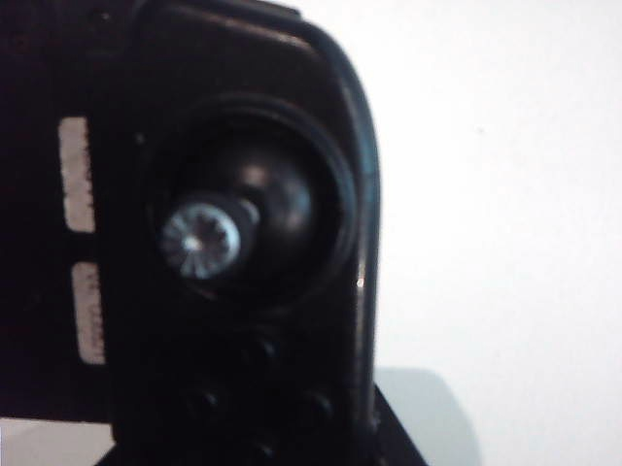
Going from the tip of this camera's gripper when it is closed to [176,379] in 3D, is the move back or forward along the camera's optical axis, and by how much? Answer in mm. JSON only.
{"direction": "back", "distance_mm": 23}

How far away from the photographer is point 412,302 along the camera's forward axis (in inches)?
4.18

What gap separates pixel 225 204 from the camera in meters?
0.062

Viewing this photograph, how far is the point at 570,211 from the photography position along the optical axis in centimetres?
9.7

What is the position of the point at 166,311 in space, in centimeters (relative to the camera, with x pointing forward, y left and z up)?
(7.0, 2.4, -1.3)

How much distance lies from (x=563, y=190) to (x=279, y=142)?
0.067m

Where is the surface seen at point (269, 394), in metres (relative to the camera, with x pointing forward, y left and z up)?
(0.071, 0.007, -0.026)

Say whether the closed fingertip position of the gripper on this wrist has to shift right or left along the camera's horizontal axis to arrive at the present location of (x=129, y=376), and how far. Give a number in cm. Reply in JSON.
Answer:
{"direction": "left", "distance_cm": 2.2}

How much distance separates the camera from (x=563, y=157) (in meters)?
0.094

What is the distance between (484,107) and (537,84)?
1.1 cm

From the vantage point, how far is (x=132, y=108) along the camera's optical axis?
6.6 cm

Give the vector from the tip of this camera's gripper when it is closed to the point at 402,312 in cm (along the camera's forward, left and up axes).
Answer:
(1.1, -3.0, 1.8)

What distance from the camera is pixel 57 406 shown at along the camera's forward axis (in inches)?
3.42

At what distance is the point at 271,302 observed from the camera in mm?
68

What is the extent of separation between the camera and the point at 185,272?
6.3 centimetres

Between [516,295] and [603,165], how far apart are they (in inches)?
1.32

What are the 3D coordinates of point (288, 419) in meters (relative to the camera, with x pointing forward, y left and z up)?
(0.072, 0.005, -0.030)

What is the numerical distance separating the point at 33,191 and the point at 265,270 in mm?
45

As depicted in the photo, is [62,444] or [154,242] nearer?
[154,242]

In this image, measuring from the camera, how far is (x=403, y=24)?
9.0cm

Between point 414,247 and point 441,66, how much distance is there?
0.129ft

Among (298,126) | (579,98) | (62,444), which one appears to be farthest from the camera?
(62,444)

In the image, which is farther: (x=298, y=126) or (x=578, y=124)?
(x=578, y=124)

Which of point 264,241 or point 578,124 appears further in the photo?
point 578,124

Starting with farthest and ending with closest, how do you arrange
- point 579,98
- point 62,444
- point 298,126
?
1. point 62,444
2. point 579,98
3. point 298,126

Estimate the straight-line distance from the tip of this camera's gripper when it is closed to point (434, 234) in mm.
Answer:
52
